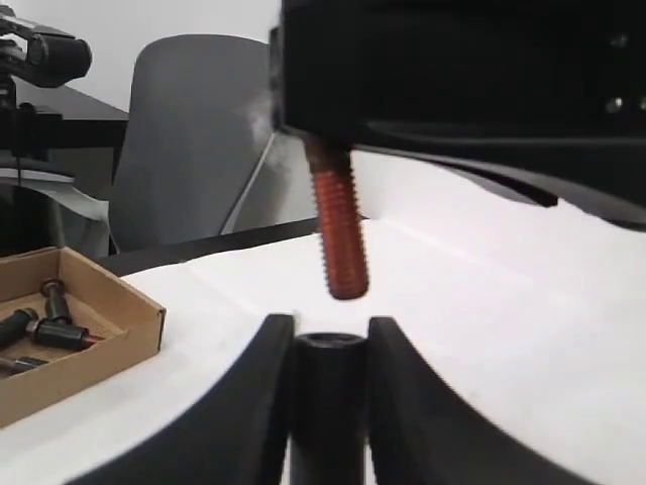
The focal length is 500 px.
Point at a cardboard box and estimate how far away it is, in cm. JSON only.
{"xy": [116, 314], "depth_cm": 44.4}
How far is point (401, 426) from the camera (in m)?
0.077
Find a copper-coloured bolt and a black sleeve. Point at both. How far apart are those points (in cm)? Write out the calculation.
Copper-coloured bolt: pixel (339, 237), depth: about 9.1 cm
Black sleeve: pixel (329, 404), depth: about 10.0 cm
Gap in the image plane: about 3.4 cm
Depth gap = 10.0 - 9.1 = 0.9 cm
Total distance = sqrt(gap in the image plane^2 + depth gap^2) = sqrt(3.4^2 + 0.9^2) = 3.5 cm
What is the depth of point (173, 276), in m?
0.547
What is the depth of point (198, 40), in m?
1.029
